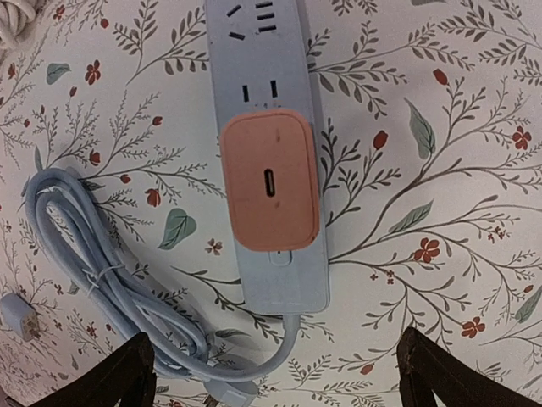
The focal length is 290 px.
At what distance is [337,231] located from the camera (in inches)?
6.09

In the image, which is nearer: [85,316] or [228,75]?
[228,75]

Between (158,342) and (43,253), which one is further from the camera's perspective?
(43,253)

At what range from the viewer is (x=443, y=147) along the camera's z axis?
135mm

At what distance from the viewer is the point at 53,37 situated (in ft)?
0.527

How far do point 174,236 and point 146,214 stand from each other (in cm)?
2.3

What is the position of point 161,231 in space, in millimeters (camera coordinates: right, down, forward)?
(-70, 19, 174)

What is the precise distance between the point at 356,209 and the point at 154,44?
0.154m

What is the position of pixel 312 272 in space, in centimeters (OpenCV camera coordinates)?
(1.9, 3.3, 13.3)

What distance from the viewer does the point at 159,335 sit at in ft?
0.485

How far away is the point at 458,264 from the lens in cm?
14.6

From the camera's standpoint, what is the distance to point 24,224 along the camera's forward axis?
0.205m

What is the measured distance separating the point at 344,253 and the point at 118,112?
0.540 feet

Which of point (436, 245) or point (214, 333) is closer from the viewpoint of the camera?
point (436, 245)

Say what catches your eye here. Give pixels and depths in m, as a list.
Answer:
- pale blue power strip [279,280]: 0.137 m
- pink charger [269,182]: 0.084 m

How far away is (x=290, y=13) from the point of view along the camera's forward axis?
10.9 cm

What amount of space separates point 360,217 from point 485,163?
8.1cm

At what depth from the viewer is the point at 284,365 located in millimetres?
181
